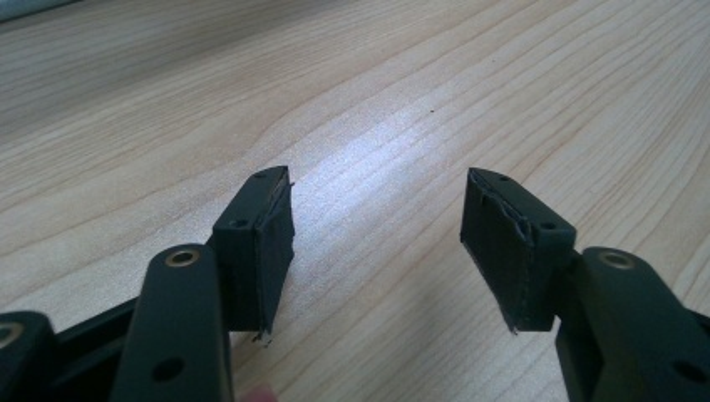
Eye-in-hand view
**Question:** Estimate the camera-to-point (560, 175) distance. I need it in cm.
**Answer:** ~14.9 cm

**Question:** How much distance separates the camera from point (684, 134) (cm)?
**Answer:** ~17.5 cm

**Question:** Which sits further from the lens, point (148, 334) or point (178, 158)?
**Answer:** Point (178, 158)

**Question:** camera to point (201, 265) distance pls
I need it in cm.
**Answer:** ~6.8 cm

